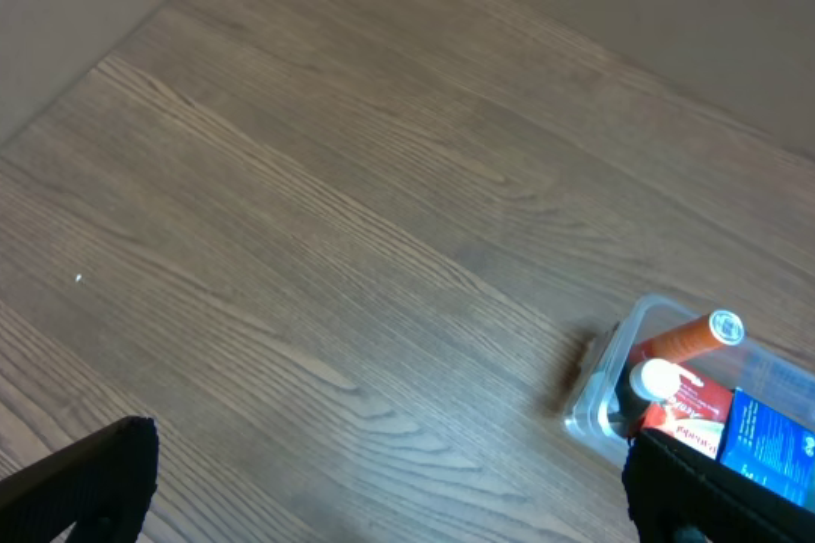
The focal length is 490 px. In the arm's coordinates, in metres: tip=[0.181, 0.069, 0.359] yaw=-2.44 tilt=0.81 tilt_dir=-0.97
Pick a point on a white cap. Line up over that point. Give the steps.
White cap: pixel (654, 376)
Where the gripper would land: (345, 450)
Offset right in the image ≈ 0.230 m
Offset up in the image ≈ 0.056 m
Image right, in the arm's axes = (cos(yaw), sin(yaw)) = (cos(-2.44), sin(-2.44)) = (-0.764, -0.645)
Image up, in the arm's axes = (-sin(yaw), cos(yaw)) = (0.645, -0.764)
Move = offset right * image right + offset up * image up = 0.230 * (-0.764, -0.645) + 0.056 * (0.645, -0.764) = (-0.140, -0.191) m
Target = tip + move = (0.181, 0.069) + (-0.140, -0.191) = (0.041, -0.122) m
Length of the move = sqrt((-0.140)^2 + (-0.191)^2) = 0.237 m
Lined up before moving (within 0.02 m)? 0.237 >= 0.02, so no
